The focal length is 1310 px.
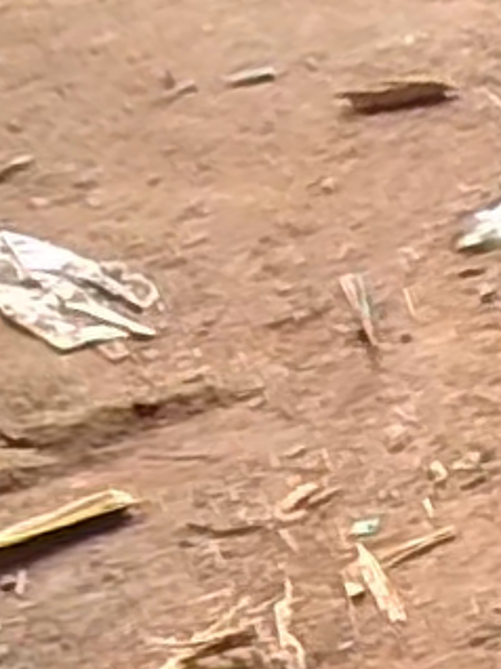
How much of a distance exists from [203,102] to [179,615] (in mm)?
387

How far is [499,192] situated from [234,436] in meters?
0.227

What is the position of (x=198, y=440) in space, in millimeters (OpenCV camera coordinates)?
(-22, 46, 571)

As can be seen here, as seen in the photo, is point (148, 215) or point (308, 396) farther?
point (148, 215)

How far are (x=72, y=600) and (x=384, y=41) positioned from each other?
465 mm

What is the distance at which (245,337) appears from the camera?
2.063ft

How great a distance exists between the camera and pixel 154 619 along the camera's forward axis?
490 millimetres

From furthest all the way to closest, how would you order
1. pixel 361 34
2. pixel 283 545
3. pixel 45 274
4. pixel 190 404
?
pixel 361 34, pixel 45 274, pixel 190 404, pixel 283 545

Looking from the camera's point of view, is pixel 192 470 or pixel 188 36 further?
pixel 188 36

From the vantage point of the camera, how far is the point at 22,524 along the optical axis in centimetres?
53.2

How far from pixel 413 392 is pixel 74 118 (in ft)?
1.007

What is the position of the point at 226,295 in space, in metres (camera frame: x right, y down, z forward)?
(-0.011, -0.018, 0.654)

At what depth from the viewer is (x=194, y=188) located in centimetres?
72.6

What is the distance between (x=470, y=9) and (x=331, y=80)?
0.128 metres

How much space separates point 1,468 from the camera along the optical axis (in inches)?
22.16

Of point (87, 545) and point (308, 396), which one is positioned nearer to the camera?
point (87, 545)

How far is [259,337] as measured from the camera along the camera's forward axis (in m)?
0.627

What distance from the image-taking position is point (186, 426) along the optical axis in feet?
1.898

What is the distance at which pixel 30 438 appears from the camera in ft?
1.890

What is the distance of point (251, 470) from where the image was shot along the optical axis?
0.551 m

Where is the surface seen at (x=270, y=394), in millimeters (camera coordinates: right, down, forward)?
(9, 27, 591)

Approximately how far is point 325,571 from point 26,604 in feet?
0.378

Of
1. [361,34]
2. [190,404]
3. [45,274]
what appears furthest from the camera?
[361,34]
